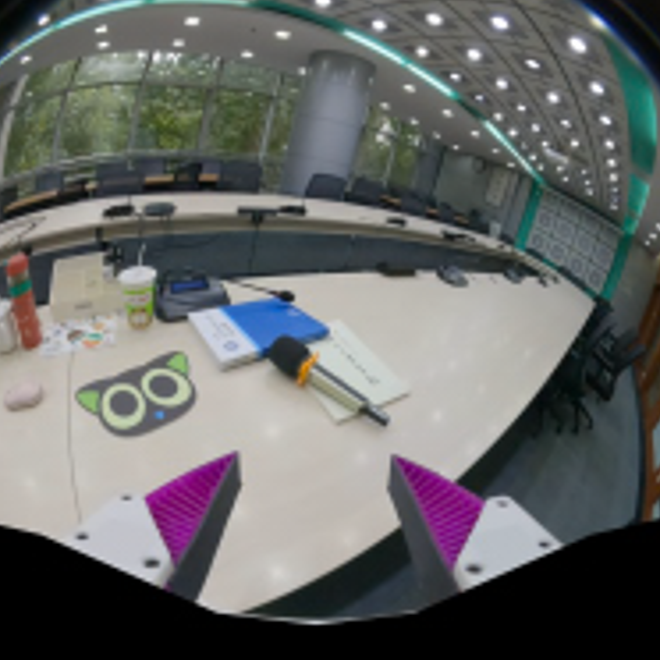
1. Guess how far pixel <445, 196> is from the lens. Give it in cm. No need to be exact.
893
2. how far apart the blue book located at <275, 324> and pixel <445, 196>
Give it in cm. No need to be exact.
1004
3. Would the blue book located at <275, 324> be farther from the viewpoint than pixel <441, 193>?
no
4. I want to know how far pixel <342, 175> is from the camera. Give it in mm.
4035
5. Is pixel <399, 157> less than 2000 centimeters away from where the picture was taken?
yes
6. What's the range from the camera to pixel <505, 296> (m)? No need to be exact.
1.75
